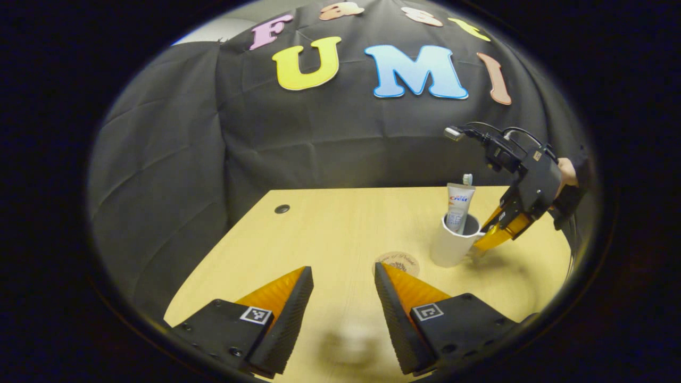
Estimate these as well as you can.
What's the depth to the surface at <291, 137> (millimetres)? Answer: 707
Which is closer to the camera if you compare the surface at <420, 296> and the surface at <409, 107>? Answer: surface at <420, 296>
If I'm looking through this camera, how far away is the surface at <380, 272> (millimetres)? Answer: 126
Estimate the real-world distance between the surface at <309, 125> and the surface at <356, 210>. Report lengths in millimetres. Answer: 459
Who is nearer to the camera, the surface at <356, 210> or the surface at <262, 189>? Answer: surface at <356, 210>
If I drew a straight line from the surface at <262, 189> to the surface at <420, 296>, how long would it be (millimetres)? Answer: 916
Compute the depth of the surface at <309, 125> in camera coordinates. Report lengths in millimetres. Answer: 667
